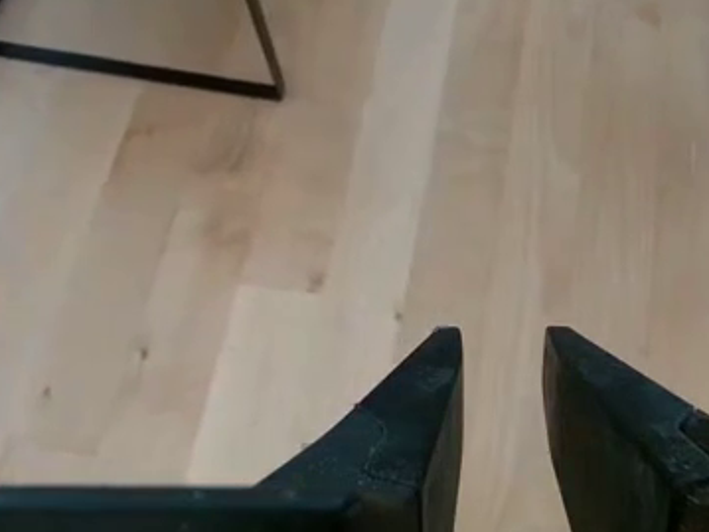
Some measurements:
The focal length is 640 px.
**what's the real distance the spot at pixel <271, 463> to the spot at pixel <520, 230>
Round it.**
approximately 7 inches

**Does the camera see the spot at pixel <520, 230> at a greater distance than the spot at pixel <662, 447>?**
yes

**What's the z-distance of the spot at pixel <603, 279> from the camera? Round it.**
approximately 14 inches

